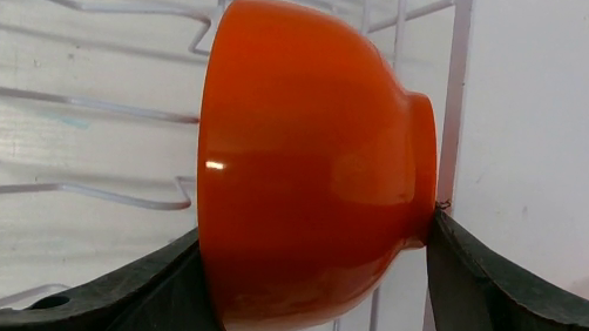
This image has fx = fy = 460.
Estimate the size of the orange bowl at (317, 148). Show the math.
Actual span ≈ 8.5 cm
Edge pixels: (316, 12), (316, 323)
Span in pixels = 323 - 12 = 311 px
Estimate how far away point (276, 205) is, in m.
0.10
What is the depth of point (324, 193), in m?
0.11
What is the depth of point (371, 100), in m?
0.12
